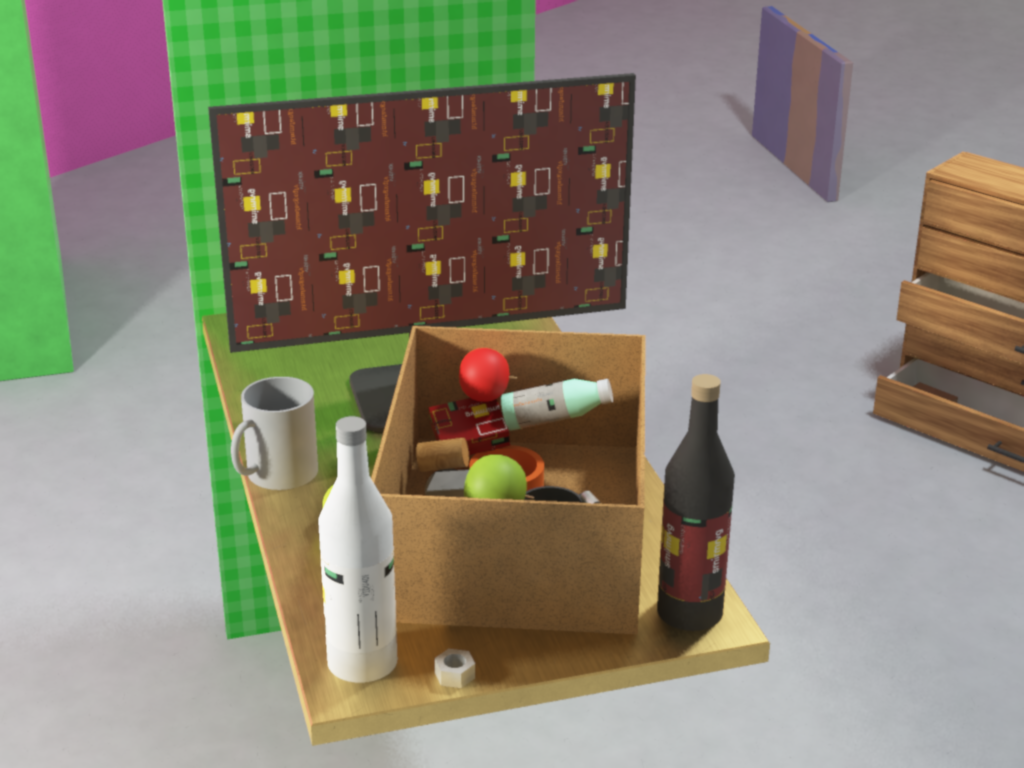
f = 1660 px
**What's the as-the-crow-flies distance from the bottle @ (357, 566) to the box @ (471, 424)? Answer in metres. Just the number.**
0.42

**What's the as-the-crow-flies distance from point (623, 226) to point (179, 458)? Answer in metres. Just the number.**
1.41

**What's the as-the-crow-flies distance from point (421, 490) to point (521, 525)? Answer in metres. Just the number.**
0.34

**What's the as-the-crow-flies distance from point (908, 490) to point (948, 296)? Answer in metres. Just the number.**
0.40

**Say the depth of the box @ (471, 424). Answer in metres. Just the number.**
2.10

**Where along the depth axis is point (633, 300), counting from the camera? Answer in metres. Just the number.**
3.98

